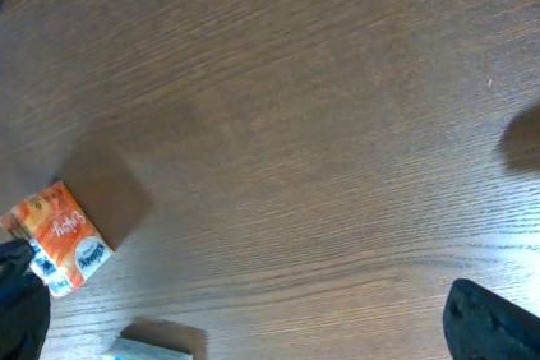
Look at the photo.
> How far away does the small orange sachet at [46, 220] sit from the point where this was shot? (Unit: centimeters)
30.3 centimeters.
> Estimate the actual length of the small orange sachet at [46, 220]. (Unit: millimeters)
72 millimeters.
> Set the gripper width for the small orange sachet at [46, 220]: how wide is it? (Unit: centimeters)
4.7 centimeters.
